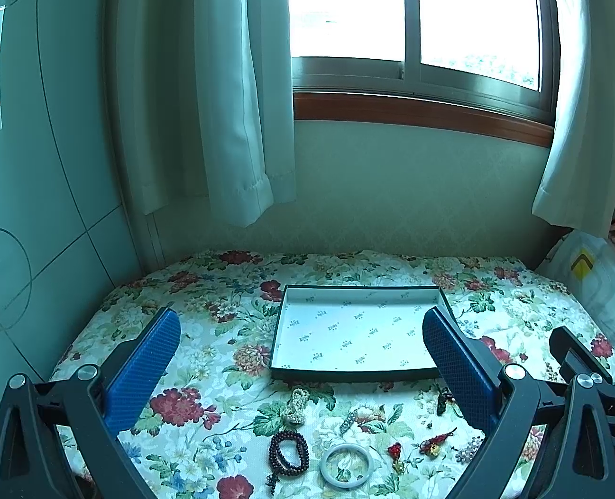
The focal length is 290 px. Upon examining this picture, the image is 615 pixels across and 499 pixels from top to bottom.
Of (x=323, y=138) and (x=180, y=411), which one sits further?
(x=323, y=138)

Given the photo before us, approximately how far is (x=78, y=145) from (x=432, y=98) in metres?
0.946

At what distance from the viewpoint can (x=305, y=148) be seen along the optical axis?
2.347 ft

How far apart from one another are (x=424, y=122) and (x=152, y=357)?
30.07 inches

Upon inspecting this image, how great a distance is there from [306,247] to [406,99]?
19.52 inches

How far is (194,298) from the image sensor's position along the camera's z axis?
1.989 ft

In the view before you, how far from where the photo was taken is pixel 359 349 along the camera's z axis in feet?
1.612

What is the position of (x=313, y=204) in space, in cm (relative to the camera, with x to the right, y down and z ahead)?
(1.7, -12.1, 79.1)

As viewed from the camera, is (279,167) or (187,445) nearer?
(187,445)

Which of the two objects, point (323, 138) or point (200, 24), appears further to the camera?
point (323, 138)

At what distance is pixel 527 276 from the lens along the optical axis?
2.170 feet

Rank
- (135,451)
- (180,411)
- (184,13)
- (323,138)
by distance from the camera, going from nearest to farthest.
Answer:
(135,451)
(180,411)
(184,13)
(323,138)

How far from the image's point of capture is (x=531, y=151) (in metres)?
0.666

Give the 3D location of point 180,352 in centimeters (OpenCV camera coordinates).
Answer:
(-23.0, 19.2, 47.5)

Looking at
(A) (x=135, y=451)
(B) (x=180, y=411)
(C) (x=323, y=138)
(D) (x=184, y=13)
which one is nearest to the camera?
(A) (x=135, y=451)

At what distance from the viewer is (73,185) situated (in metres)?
0.521

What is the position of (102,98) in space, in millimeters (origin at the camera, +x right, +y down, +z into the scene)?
(-554, -396, 562)

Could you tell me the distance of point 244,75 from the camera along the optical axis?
476 millimetres

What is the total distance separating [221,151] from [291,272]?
0.343 metres

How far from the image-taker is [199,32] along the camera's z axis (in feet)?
1.292

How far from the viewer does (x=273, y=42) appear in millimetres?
500

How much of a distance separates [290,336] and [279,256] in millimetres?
308

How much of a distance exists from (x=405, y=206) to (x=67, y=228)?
0.885m
